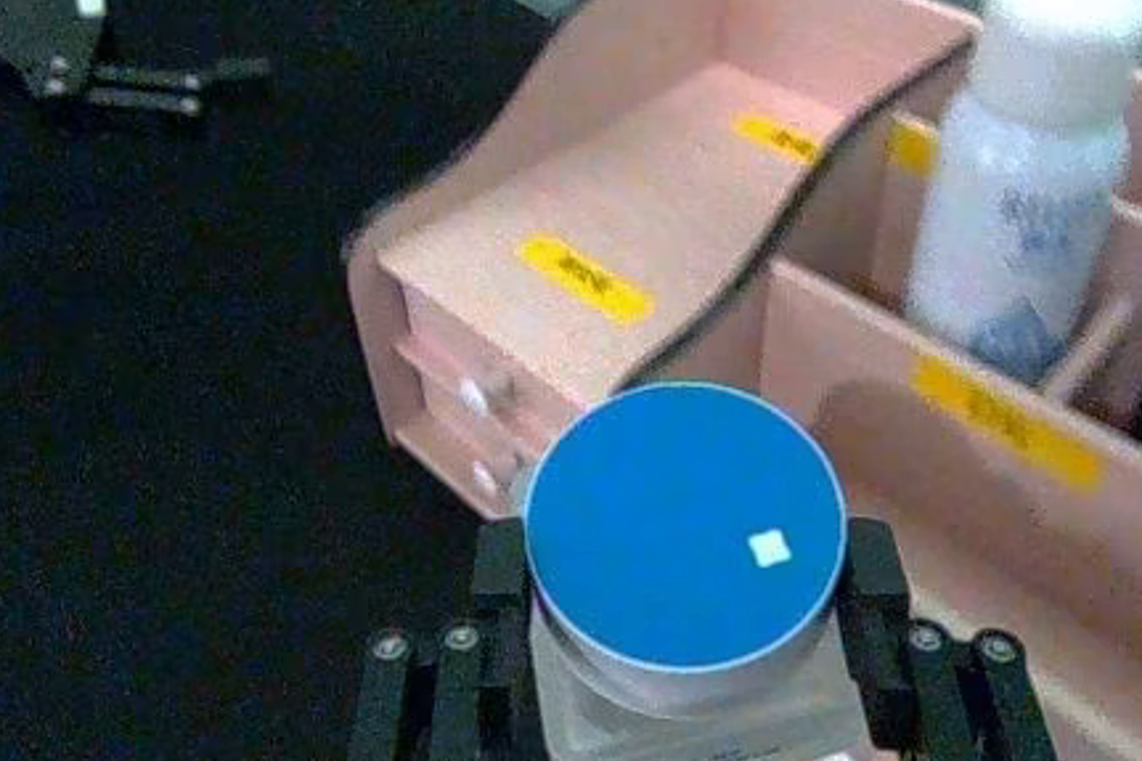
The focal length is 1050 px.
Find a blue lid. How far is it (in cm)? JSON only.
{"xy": [682, 507], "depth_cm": 14.8}
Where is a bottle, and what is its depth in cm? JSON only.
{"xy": [1029, 173], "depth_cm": 23.6}
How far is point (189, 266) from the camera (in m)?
0.460
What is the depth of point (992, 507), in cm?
27.2
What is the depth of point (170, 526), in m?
0.350
